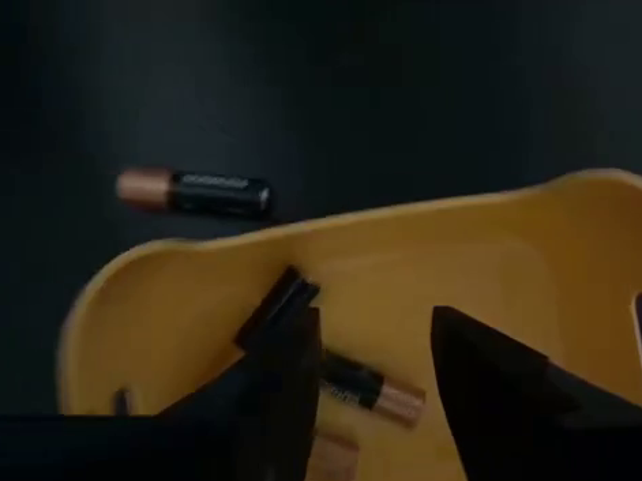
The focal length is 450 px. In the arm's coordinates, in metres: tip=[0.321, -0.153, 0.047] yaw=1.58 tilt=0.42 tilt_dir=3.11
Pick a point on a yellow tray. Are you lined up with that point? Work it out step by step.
Yellow tray: pixel (543, 259)
Spot straight below the gripper: (358, 308)
Offset right in the picture ~ 0.063 m
Offset up in the picture ~ 0.016 m
Picture right, in the arm's axes = (cos(yaw), sin(yaw)) = (cos(1.58), sin(1.58)) = (-0.009, 1.000)
Picture up, in the arm's axes = (-sin(yaw), cos(yaw)) = (-1.000, -0.009)
Move = offset right * picture right + offset up * picture up = 0.063 * (-0.009, 1.000) + 0.016 * (-1.000, -0.009) = (-0.017, 0.063) m
Target = tip + move = (0.321, -0.153) + (-0.017, 0.063) = (0.304, -0.090) m
Length of the move = sqrt((-0.017)**2 + 0.063**2) = 0.065 m
Lined up (within 0.02 m)? 0.065 >= 0.02, so no
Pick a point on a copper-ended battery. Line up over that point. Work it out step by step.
Copper-ended battery: pixel (367, 391)
Spot straight below the gripper: (358, 308)
Offset right in the picture ~ 0.003 m
Offset up in the picture ~ -0.028 m
Picture right, in the arm's axes = (cos(yaw), sin(yaw)) = (cos(1.58), sin(1.58)) = (-0.009, 1.000)
Picture up, in the arm's axes = (-sin(yaw), cos(yaw)) = (-1.000, -0.009)
Move = offset right * picture right + offset up * picture up = 0.003 * (-0.009, 1.000) + (-0.028) * (-1.000, -0.009) = (0.028, 0.003) m
Target = tip + move = (0.321, -0.153) + (0.028, 0.003) = (0.349, -0.150) m
Length of the move = sqrt(0.028**2 + 0.003**2) = 0.028 m
Lined up before moving (within 0.02 m)? 0.028 >= 0.02, so no
